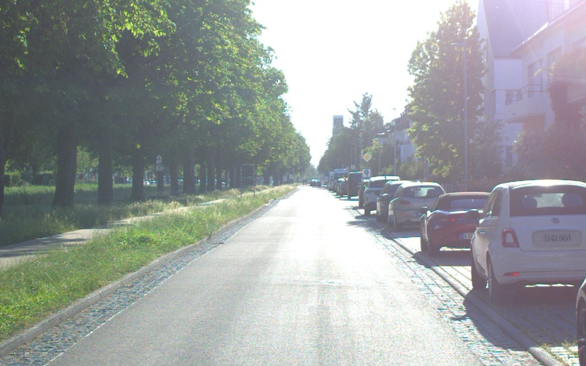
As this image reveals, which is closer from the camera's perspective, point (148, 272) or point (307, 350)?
point (307, 350)

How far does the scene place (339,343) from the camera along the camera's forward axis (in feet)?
44.4

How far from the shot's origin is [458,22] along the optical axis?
2878 inches

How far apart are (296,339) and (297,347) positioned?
59cm

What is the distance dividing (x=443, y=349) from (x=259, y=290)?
261 inches

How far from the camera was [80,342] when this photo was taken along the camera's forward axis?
14.0 meters

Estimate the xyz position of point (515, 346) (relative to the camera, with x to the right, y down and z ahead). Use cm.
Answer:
(213, 155, 1355)

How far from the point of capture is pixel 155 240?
29.6m

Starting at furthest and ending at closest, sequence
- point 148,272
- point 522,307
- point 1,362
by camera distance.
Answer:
point 148,272 > point 522,307 > point 1,362

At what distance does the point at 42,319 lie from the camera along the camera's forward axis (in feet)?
48.9

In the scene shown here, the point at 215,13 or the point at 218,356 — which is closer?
the point at 218,356

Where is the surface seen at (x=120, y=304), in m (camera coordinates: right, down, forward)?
(-2.20, 1.53, 18.10)

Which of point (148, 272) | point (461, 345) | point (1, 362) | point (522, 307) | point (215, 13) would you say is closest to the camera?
point (1, 362)

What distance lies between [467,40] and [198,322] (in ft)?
194

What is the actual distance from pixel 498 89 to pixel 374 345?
6234 centimetres

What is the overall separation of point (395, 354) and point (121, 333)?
3235 millimetres

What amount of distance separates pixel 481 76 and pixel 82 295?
56.9 m

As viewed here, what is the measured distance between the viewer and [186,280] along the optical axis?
21331mm

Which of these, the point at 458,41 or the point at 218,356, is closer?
the point at 218,356

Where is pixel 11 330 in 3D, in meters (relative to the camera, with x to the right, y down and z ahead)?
(-2.72, 1.42, 13.79)

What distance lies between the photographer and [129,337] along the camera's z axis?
1425cm

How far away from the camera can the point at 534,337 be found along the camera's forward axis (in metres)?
14.0

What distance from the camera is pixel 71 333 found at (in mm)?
14745
